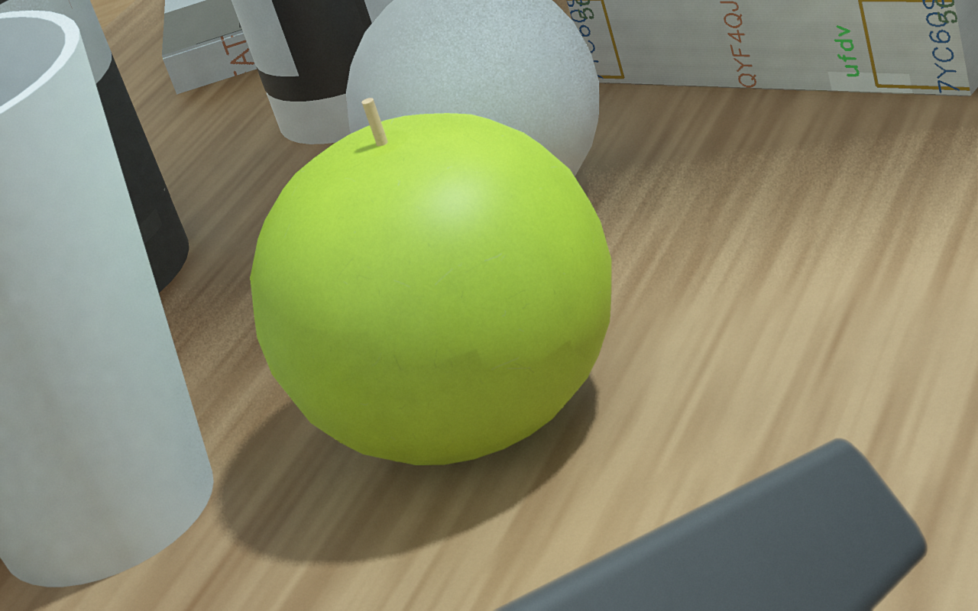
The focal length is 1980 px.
The segment joining the surface at [593, 192] and the surface at [117, 352] has a length of 0.160 metres.
In terms of distance to the camera, between the surface at [593, 192] and the surface at [557, 215] the larger belongs to the surface at [593, 192].
As far as I can tell, the surface at [117, 352] is 0.420 metres from the camera.
The surface at [866, 405] is at a depth of 0.416 metres.
The surface at [884, 607] sits 0.362 metres from the camera.
The distance from the surface at [866, 405] to the surface at [355, 402] is 0.107 metres.
